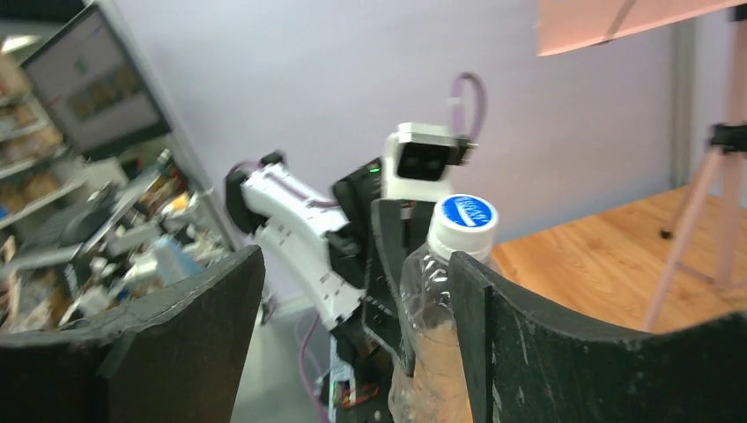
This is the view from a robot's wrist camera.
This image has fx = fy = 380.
Distance from the jaw tips to the cap along the approach axis?
3.0 centimeters.

Give me the fingertip distance to the bottle at <429, 398>.
11.8 centimeters.

How far do I need to slide sideways to line up with the cap?
Right: 5.1 centimeters.

